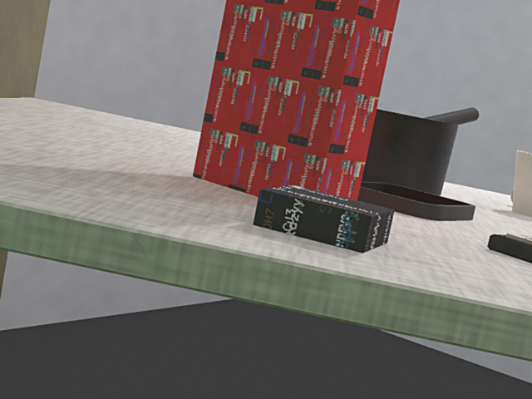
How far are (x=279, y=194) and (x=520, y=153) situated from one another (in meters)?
0.628

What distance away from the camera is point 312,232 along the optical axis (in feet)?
2.183

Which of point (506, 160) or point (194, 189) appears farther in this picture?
point (506, 160)

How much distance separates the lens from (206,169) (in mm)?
892

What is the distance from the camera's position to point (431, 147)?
1.205 meters

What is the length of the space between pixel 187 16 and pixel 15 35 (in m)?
2.420

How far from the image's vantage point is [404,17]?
14.571 feet

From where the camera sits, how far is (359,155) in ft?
2.741

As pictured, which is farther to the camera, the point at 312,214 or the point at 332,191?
the point at 332,191

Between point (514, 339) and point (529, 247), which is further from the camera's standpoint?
point (529, 247)

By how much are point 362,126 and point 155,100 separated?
9.769 ft

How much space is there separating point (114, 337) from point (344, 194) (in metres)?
2.838

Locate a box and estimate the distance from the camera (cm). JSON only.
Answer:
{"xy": [323, 218], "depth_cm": 66.2}

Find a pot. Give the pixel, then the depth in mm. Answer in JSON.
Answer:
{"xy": [413, 149], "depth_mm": 1195}

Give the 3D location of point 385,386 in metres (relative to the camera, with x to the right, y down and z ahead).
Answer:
(0.458, 0.716, 3.619)

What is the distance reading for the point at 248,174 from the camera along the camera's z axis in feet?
2.812

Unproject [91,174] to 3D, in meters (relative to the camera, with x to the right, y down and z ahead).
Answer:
(-0.144, -0.021, 0.778)

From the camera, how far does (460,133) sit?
4.280 meters

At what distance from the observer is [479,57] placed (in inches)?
166.69
